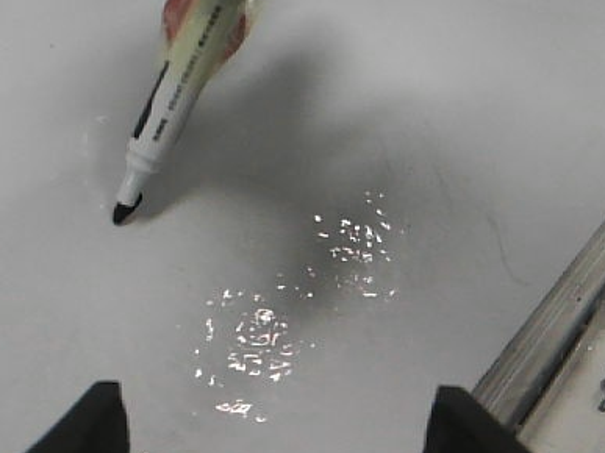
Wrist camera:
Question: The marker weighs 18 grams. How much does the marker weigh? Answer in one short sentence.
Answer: The marker weighs 18 grams.

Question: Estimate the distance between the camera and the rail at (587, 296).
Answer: 15.3 in.

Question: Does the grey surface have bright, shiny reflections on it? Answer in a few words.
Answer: Yes, it does

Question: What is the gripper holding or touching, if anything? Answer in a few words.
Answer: Nothing

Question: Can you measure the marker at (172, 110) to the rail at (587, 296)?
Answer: 9.3 in.

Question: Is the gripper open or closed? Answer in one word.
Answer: Open

